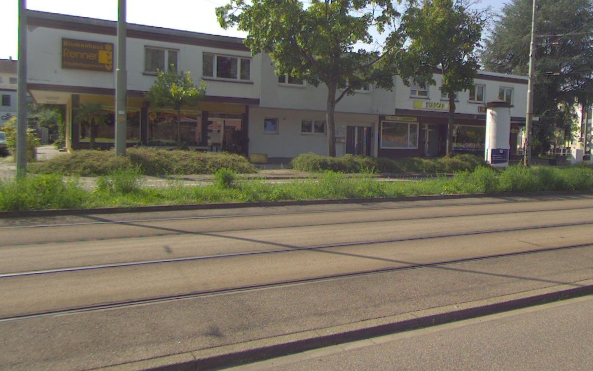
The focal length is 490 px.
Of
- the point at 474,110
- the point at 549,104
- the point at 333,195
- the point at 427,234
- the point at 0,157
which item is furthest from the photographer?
the point at 549,104

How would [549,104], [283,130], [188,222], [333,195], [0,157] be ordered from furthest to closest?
1. [549,104]
2. [283,130]
3. [0,157]
4. [333,195]
5. [188,222]

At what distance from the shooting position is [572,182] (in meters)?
16.0

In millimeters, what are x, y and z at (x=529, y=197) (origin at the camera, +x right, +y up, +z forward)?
(6911, -343, 14078)

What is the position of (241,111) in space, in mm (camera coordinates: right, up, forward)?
(-3534, 4586, 31339)

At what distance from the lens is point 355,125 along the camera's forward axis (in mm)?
35200

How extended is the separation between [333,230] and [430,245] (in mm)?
1689

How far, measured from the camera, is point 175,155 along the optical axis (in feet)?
67.7

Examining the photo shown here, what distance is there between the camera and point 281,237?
7759 millimetres

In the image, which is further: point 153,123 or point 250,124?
point 153,123

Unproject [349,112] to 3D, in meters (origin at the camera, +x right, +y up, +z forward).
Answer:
(3.83, 4.97, 34.35)

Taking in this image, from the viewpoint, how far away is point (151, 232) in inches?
319

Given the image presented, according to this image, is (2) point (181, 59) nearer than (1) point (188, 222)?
No

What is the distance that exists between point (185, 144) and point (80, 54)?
669 cm

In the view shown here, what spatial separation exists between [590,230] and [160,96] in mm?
19708

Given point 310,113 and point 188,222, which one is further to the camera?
point 310,113

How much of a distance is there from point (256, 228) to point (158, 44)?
20.8 meters

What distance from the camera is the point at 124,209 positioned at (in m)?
9.71

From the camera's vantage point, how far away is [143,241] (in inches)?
287

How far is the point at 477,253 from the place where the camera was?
6.96 meters

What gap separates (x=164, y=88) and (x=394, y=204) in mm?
16023

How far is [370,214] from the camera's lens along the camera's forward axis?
10.2 meters

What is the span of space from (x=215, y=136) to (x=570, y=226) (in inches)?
1074
